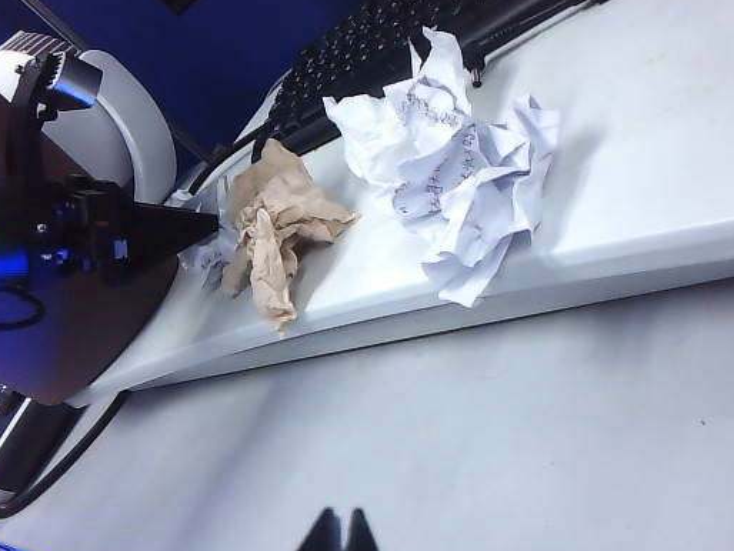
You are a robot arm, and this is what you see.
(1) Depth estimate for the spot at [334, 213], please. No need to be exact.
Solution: The distance between the lens and the spot at [334, 213] is 15 in.
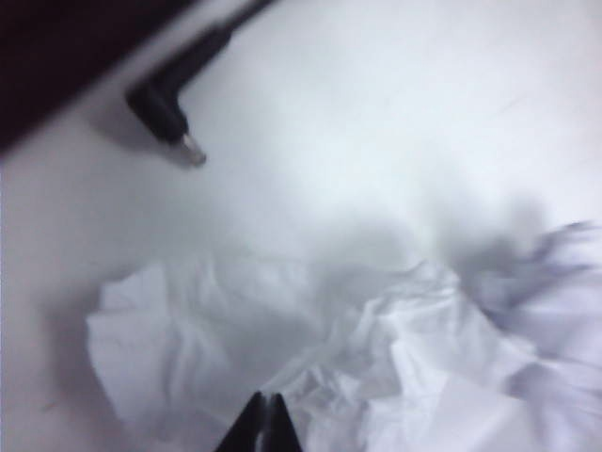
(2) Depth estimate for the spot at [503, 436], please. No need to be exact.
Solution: The distance between the lens and the spot at [503, 436] is 7 in.
